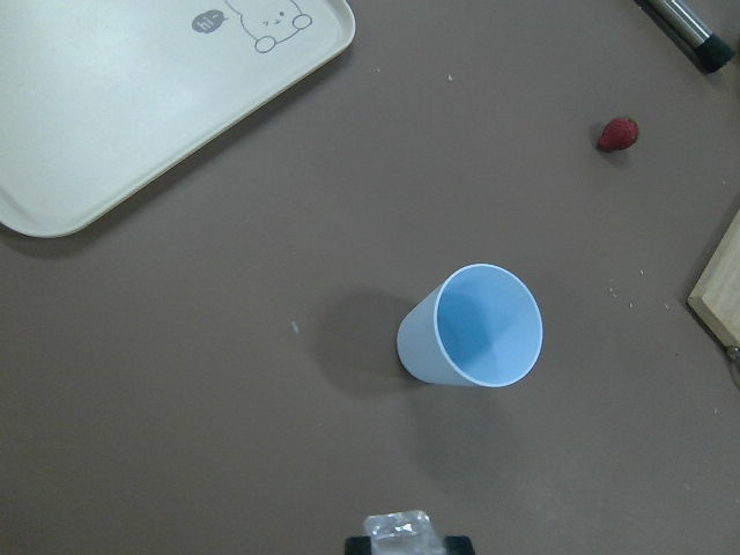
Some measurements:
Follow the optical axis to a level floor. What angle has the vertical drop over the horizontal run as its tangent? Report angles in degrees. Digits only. 64
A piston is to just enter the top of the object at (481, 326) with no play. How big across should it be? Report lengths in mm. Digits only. 73
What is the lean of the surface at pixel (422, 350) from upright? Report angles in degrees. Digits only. 8
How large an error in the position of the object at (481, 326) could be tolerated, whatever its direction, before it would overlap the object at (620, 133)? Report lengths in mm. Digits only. 241
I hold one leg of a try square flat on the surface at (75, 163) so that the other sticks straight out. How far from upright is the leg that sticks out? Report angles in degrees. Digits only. 0
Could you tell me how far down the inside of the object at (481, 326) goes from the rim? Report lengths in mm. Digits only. 80
